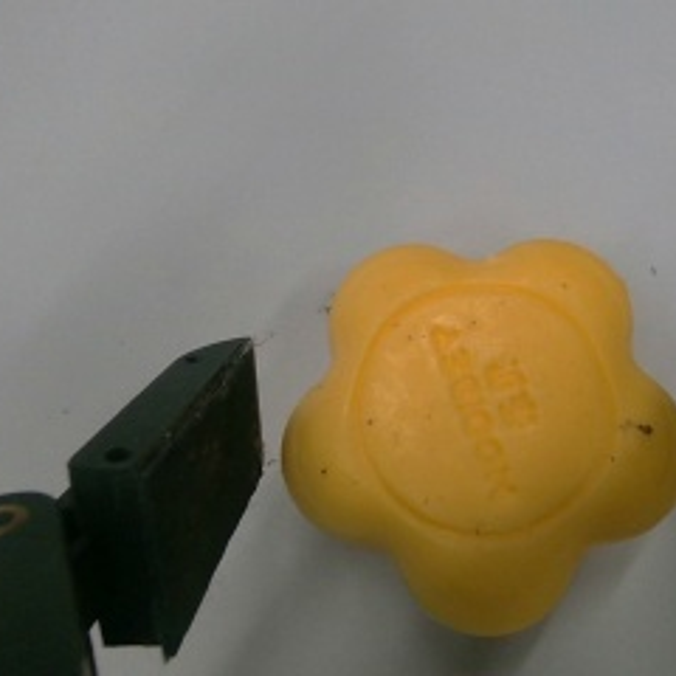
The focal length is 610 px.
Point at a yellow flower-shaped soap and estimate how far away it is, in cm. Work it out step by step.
Location: (485, 435)
Opposite edges: (336, 296), (640, 533)
Apparent size = √((640 − 336)² + (533 − 296)²) = 385 px
Real size ≈ 6.1 cm
Distance = focal length × real size ÷ apparent size = 610 × 6.1 ÷ 385 = 9.7 cm
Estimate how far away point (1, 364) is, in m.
0.136
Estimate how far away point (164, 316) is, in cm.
13.6
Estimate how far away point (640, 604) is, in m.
0.116
